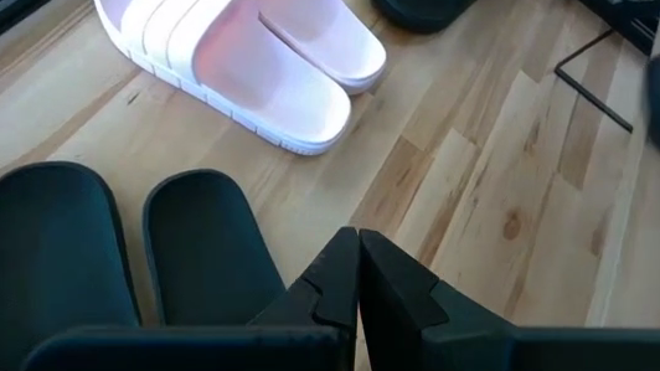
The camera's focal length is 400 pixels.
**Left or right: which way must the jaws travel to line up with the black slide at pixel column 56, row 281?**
Left.

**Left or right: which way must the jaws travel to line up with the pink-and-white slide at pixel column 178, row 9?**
Left.

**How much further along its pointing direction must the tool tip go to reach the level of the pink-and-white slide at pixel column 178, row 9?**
23.9 centimetres.

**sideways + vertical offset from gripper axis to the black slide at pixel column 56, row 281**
18.3 centimetres to the left, then 9.3 centimetres down.

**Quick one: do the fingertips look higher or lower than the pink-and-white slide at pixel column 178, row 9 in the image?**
Lower.

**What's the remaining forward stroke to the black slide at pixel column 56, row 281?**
11.9 centimetres.

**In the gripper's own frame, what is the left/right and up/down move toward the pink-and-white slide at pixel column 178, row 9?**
12.7 centimetres to the left, then 7.3 centimetres up.

